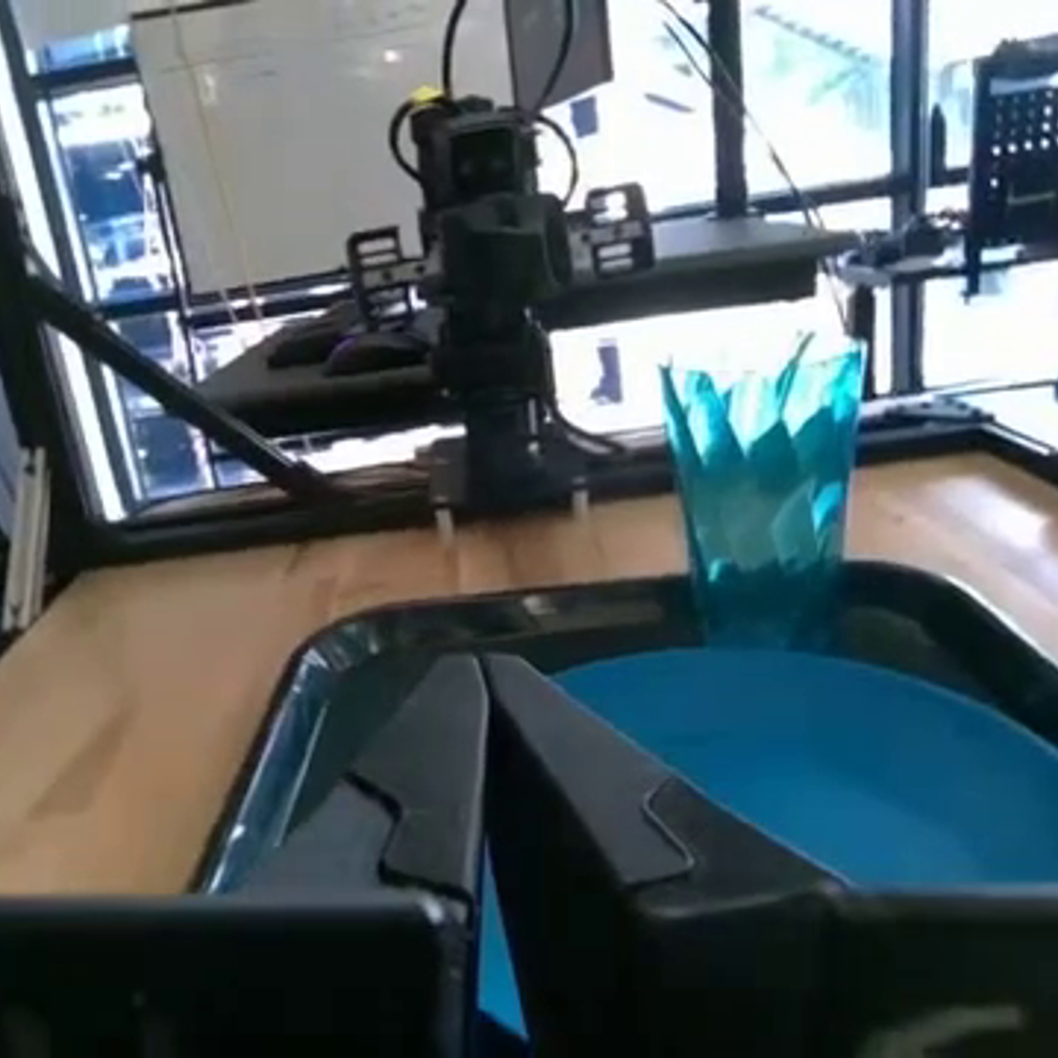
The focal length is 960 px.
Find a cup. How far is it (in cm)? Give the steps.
Location: (762, 424)
Endpoints: (680, 496), (847, 496)
Apparent size = 847 - 680 = 167 px
Physical size ≈ 7.7 cm
Depth = focal length × physical size / apparent size = 960 × 7.7 / 167 = 44.3 cm
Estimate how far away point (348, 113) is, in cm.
297.2
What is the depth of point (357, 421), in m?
1.059
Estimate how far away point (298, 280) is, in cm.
312.5
